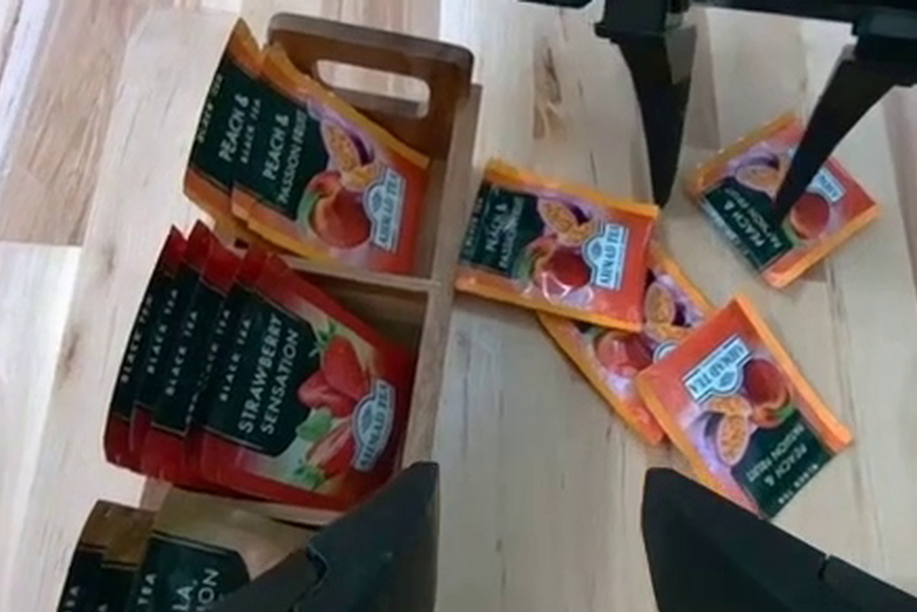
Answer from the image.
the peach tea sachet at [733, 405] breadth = 0.074 m
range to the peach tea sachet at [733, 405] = 0.267 m
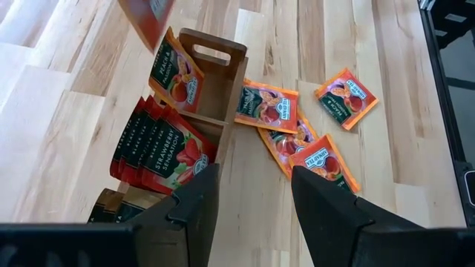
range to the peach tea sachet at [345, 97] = 0.320 m
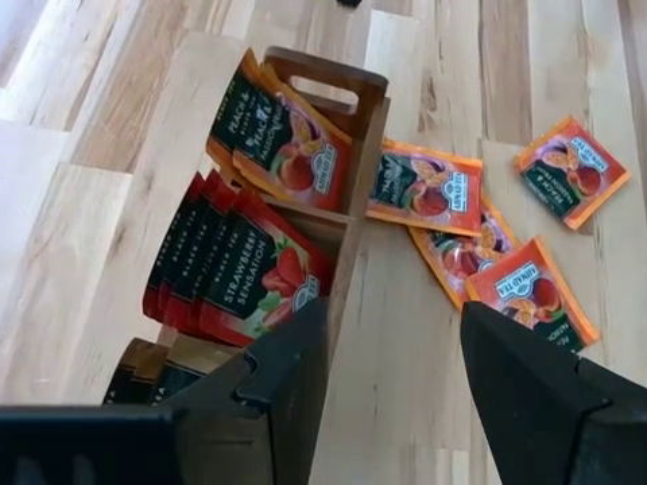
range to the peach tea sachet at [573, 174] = 0.315 m
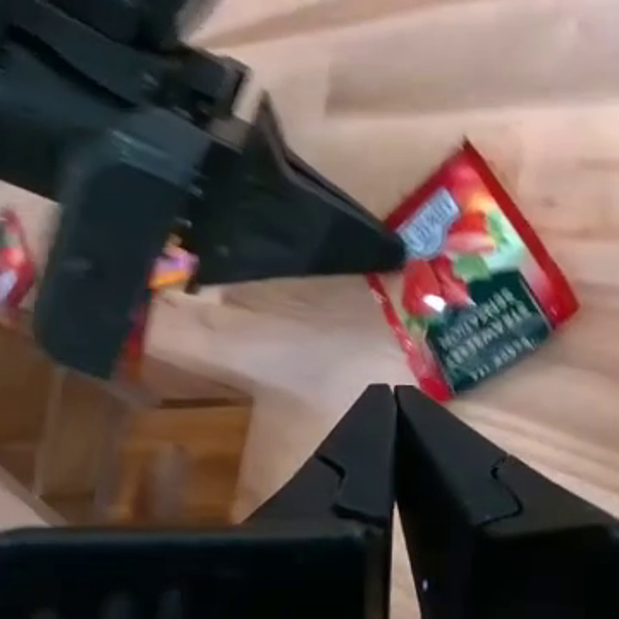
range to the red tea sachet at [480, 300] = 0.192 m
